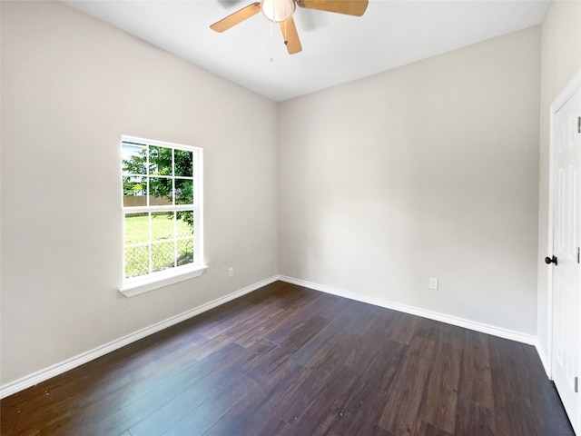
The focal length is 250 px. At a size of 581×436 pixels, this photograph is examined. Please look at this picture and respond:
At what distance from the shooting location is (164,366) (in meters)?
2.01

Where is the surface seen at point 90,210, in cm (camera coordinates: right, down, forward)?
(-166, -6, 207)

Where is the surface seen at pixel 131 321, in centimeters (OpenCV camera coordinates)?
(-150, 97, 235)

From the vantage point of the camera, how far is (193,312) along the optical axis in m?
2.87

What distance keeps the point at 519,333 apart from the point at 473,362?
70 cm

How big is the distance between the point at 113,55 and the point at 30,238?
163 cm

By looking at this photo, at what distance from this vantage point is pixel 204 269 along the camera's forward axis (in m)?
2.95

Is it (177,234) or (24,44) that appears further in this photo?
(177,234)

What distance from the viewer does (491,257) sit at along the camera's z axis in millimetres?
2408

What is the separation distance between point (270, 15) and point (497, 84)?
215cm

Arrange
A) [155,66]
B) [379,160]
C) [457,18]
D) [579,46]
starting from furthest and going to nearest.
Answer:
[379,160] → [155,66] → [457,18] → [579,46]

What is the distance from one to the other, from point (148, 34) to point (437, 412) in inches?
146

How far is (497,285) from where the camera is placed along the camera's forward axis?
240 centimetres

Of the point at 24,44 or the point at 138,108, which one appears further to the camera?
the point at 138,108

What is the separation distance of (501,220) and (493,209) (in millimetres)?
119

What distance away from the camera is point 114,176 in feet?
7.23

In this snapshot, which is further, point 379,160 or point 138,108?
point 379,160

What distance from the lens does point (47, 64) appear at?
184cm

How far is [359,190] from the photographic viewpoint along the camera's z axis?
3191 millimetres

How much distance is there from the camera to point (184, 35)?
2.30 m

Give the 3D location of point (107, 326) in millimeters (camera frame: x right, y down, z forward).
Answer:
(-1606, 953, 2191)

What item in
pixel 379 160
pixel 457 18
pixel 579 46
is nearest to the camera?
pixel 579 46

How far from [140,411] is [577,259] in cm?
273
